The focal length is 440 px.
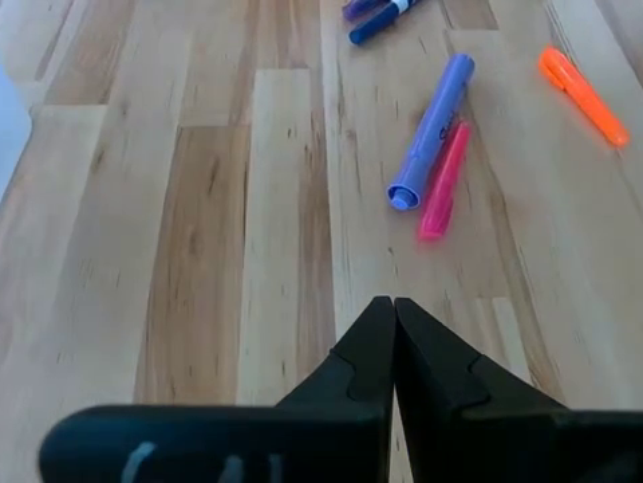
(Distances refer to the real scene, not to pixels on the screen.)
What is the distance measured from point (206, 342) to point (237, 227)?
0.203 ft

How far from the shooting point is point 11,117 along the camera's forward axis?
247 mm

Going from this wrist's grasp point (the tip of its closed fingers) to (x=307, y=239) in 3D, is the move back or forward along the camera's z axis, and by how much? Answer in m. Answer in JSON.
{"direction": "forward", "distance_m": 0.120}

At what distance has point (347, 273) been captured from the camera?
0.218 m

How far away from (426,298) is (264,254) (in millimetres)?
84

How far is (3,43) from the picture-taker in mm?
304

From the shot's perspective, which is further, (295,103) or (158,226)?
(295,103)

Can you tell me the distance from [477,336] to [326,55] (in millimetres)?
210

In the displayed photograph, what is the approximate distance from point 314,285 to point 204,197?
0.079 m

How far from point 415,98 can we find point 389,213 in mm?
92

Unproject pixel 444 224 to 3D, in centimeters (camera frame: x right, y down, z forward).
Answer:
(6.5, -0.9, 22.6)

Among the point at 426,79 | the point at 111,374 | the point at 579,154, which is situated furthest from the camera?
the point at 426,79

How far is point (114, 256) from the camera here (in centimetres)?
22.5

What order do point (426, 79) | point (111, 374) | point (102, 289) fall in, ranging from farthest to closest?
point (426, 79), point (102, 289), point (111, 374)

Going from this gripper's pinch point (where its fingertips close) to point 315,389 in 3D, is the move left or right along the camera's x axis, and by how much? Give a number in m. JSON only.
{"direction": "left", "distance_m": 0.021}

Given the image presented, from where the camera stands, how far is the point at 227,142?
0.855ft

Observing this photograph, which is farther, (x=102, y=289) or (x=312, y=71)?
(x=312, y=71)

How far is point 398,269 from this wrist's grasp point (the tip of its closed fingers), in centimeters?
11.2

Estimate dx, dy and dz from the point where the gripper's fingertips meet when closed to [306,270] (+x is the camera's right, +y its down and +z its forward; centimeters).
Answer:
(-2.7, -0.6, 11.1)

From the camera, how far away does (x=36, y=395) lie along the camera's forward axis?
193 millimetres

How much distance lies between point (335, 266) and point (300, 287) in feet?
0.068

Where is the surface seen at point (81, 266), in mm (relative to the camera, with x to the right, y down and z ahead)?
(-117, 12, 222)

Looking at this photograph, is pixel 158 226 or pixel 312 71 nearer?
pixel 158 226

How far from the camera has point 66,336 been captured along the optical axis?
205 mm

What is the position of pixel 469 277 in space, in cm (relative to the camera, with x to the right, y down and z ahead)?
(7.5, 1.8, 21.5)

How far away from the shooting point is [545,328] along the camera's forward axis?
20.1 cm

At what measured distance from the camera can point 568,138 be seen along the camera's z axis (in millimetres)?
259
